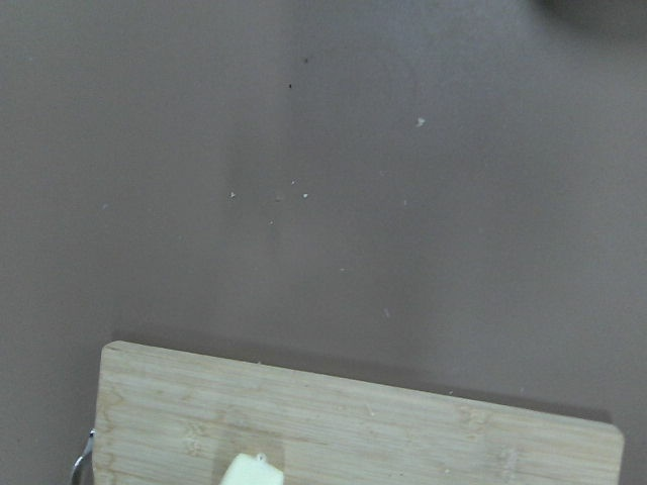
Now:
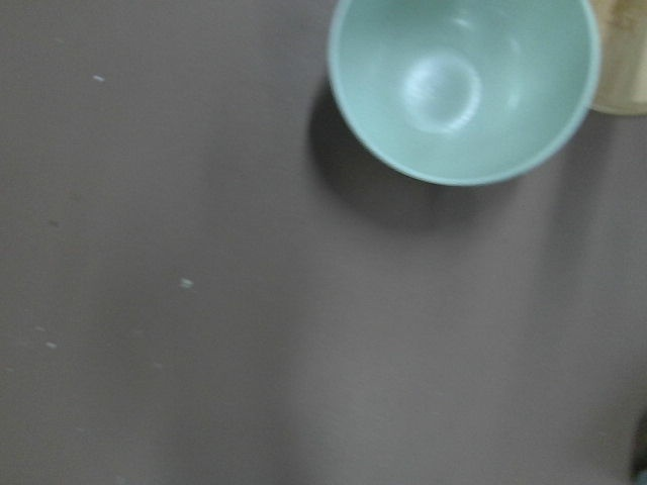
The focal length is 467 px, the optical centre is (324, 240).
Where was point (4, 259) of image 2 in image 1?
[253, 123]
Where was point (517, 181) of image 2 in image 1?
out of view
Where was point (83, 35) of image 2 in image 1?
out of view
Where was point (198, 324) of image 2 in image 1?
[435, 159]
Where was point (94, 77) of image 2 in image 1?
out of view
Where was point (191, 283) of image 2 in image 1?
[424, 121]
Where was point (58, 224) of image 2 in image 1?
[296, 85]
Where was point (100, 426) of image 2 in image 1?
[355, 263]
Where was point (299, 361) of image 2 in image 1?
[539, 181]
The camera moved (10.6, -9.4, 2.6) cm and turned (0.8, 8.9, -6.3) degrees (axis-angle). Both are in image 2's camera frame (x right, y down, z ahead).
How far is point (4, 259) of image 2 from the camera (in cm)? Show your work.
In image 1: (253, 123)
Lens distortion: small
With the camera's turn undone = (253, 123) rotated by (-0.8, -8.9, 6.3) degrees = (190, 115)
Disparity in x = 190 - 4 = 186 px
Pixels from centre = 190 - 324 = -134 px
Depth = (focal length * move right - pixels from centre * move ahead) / disparity = (467 * 10.6 - (-134) * 2.6) / 186 = (4950.2 - (-348.4)) / 186 = 5298.6 / 186 = 28.5 cm
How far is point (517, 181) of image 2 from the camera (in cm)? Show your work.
In image 1: out of view, so can't triangulate
Depth ~ 28.9 cm
